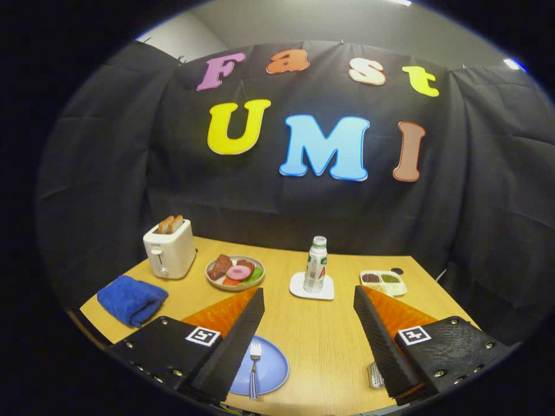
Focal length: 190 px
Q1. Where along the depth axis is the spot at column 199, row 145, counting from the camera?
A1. about 81 cm

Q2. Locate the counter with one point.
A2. column 319, row 346

